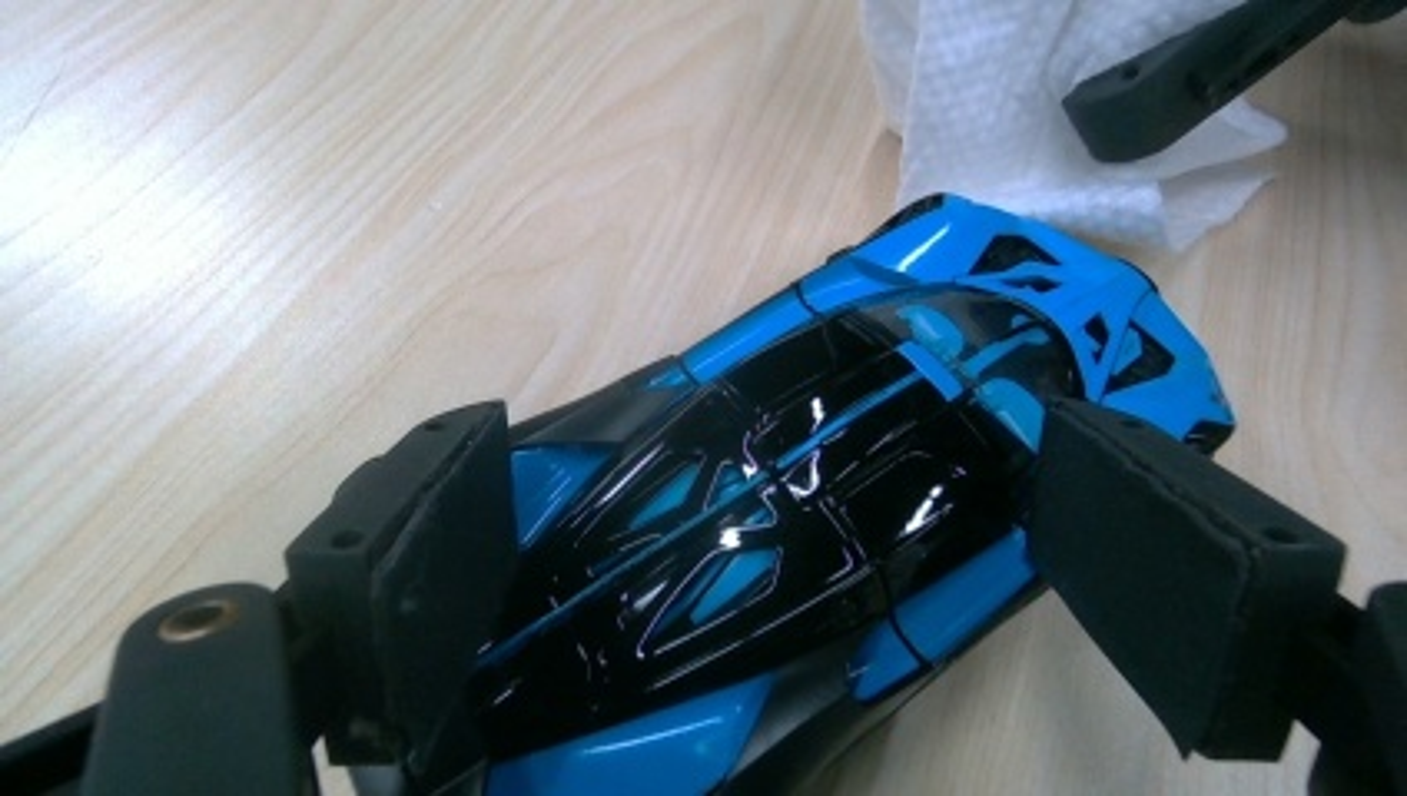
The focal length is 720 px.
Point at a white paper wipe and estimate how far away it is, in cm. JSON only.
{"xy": [980, 61], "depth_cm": 14.1}
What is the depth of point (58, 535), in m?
0.131
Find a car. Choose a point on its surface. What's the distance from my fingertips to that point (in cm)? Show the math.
Where the fingertips would meet: pixel (765, 446), depth: about 11.4 cm
Car: pixel (768, 505), depth: about 9.7 cm
Ahead = object depth - fingertip depth = 9.7 - 11.4 = -1.7 cm
Right of the fingertips: about -0.1 cm
Down from the fingertips: about 0.7 cm
Straight-line distance = sqrt(ahead^2 + right^2 + down^2) = sqrt((-1.7)^2 + (-0.1)^2 + 0.7^2) = 1.8 cm
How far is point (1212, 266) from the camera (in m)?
0.160
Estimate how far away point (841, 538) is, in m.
0.095
